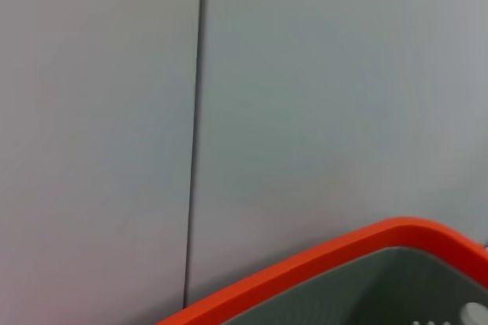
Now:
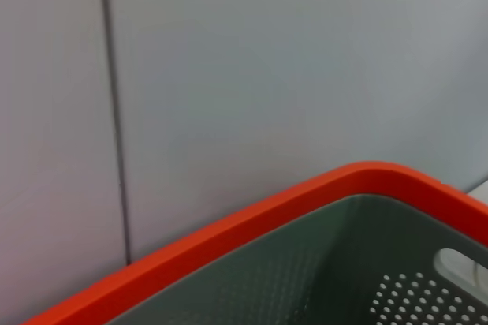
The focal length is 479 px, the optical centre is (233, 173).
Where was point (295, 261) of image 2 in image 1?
[332, 304]
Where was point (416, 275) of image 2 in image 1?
[444, 324]
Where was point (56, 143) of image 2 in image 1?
[142, 202]
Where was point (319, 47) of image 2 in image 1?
[366, 118]
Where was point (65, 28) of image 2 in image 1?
[162, 115]
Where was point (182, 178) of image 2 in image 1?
[238, 228]
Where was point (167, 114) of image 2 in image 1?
[232, 177]
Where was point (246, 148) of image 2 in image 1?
[294, 202]
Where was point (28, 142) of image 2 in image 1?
[122, 202]
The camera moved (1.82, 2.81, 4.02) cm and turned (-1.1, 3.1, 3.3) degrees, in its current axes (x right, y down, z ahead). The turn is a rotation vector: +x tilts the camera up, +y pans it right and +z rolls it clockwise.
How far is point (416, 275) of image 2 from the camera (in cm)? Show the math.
In image 1: (444, 324)
Lens distortion: small
Without the rotation = (444, 324) rotated by (1.1, -3.1, -3.3) degrees = (420, 299)
Shift in y = 299 - 275 = 24 px
Pixels from centre = 299 - 173 = 126 px
Depth = (focal length * move down - pixels from centre * move ahead) / shift = (479 * 2.81 - 126 * 4.02) / 24 = (1345.99 - 506.52) / 24 = 839.47 / 24 = 35.0 cm
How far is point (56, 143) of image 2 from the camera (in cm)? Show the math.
In image 1: (142, 202)
Lens distortion: small
Without the rotation = (142, 202) rotated by (1.1, -3.1, -3.3) degrees = (117, 199)
Shift in x = 117 - 56 = 61 px
Pixels from centre = 117 - 233 = -116 px
Depth = (focal length * move right - pixels from centre * move ahead) / shift = (479 * 1.82 - (-116) * 4.02) / 61 = (871.78 - (-466.32)) / 61 = 1338.1 / 61 = 21.9 cm
